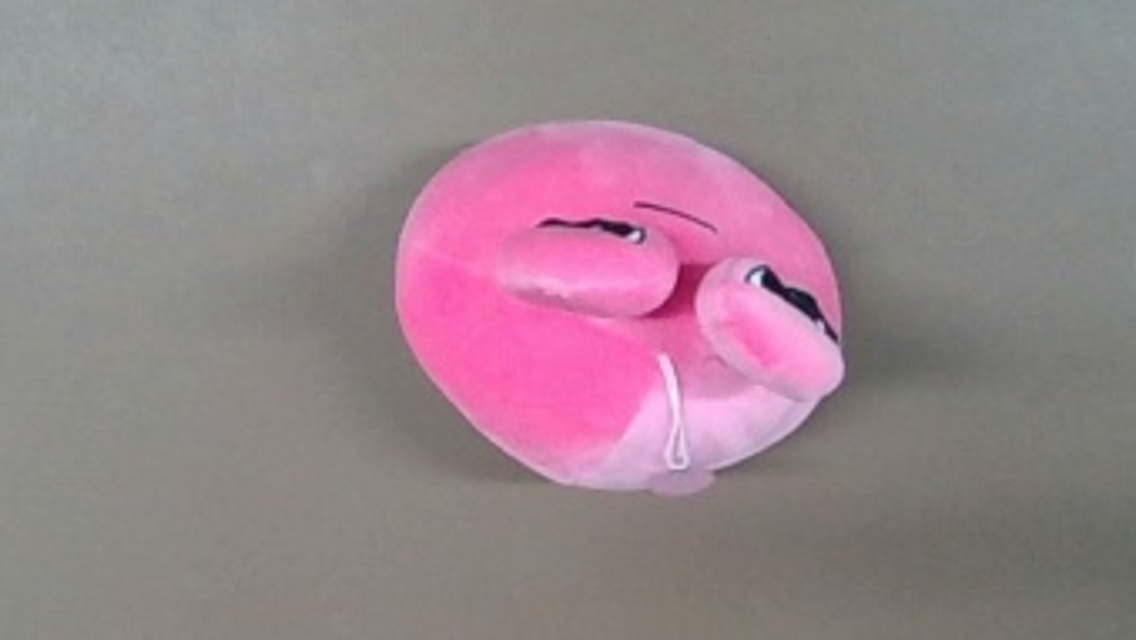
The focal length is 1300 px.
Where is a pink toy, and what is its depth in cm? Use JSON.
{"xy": [618, 296], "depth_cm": 43.2}
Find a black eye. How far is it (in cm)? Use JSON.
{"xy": [765, 279], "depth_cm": 45.5}
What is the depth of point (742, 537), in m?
0.632
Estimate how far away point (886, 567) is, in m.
0.631
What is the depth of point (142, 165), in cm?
60.9
